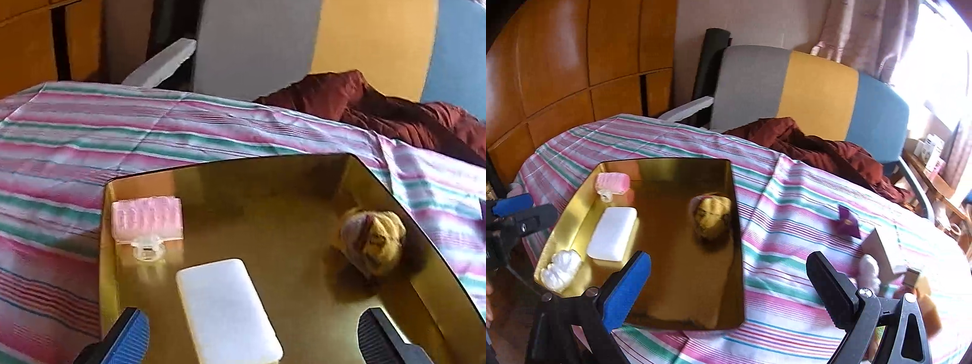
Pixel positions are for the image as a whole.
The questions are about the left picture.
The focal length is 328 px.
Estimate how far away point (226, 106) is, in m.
0.535
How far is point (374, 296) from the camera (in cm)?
28.9
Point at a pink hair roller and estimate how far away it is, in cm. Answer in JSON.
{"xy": [147, 216], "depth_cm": 29.3}
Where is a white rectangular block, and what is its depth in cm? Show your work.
Position in the image: (227, 317)
Endpoints: (189, 329), (264, 307)
Size in pixels = √((264 - 189)² + (329 - 307)²) = 78 px
True size ≈ 5.9 cm
Depth = focal length × true size / size in pixels = 328 × 5.9 / 78 = 24.8 cm
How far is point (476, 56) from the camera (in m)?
0.821
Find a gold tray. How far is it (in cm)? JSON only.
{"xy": [287, 233], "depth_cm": 33.5}
